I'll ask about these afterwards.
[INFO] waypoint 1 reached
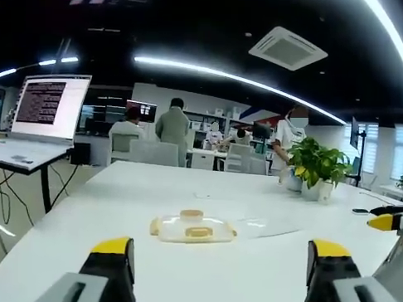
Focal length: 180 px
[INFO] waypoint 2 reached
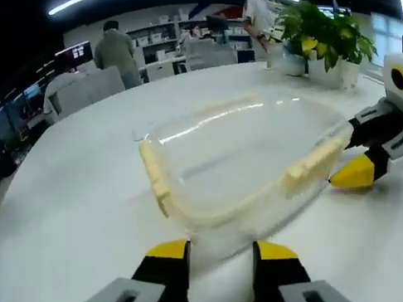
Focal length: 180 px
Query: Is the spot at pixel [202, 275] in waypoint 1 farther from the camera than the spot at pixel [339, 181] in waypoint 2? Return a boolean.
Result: True
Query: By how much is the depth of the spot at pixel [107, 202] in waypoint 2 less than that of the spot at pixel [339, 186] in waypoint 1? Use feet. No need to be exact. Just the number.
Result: 4
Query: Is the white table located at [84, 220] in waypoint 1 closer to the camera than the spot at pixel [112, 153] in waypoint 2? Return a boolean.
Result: False
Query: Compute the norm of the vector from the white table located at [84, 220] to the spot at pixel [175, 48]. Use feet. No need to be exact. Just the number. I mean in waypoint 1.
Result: 12
